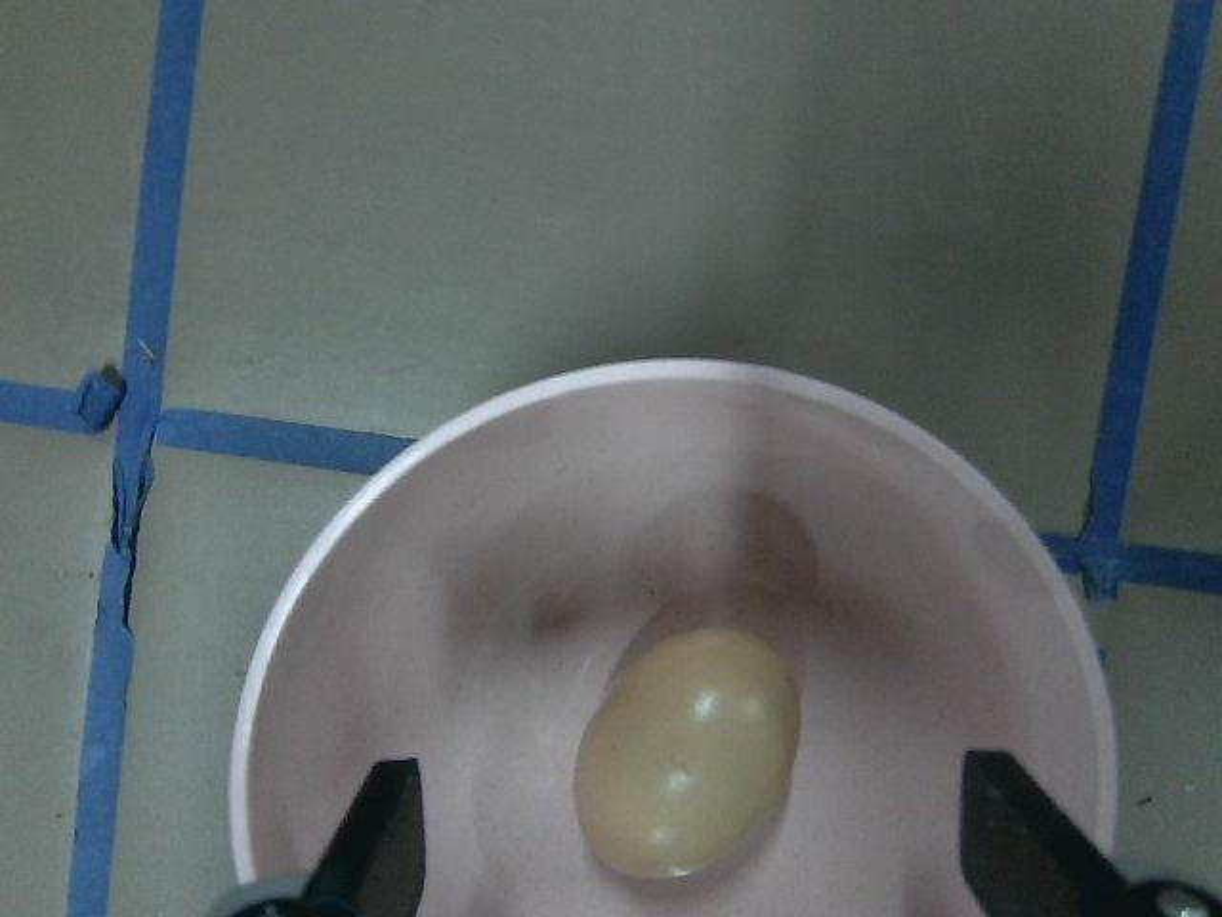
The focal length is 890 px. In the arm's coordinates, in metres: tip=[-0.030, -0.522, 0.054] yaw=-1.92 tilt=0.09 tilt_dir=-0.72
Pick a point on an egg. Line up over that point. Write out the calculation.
Egg: at (690, 744)
Spot straight below the gripper: (676, 745)
Gap right in the picture ≈ 0.003 m
Gap up in the picture ≈ 0.000 m
Picture right, in the arm's axes = (cos(yaw), sin(yaw)) = (cos(-1.92), sin(-1.92)) = (-0.342, -0.940)
Picture up, in the arm's axes = (-sin(yaw), cos(yaw)) = (0.940, -0.342)
Move = gap right × picture right + gap up × picture up = 0.003 × (-0.342, -0.940) + 0.000 × (0.940, -0.342) = (-0.001, -0.003) m
Target = tip + move = (-0.030, -0.522) + (-0.001, -0.003) = (-0.031, -0.525) m
Length of the move = √((-0.001)² + (-0.003)²) = 0.003 m
Lined up before the move (within 0.02 m)? 0.003 < 0.02, so yes
